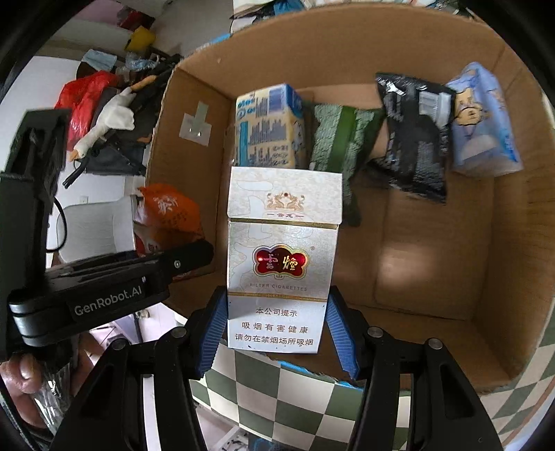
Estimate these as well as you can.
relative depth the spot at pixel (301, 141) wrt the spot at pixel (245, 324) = 73 millimetres
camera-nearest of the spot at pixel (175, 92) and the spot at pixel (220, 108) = the spot at pixel (175, 92)
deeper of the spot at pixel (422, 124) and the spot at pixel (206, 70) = the spot at pixel (206, 70)
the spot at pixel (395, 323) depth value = 152 millimetres
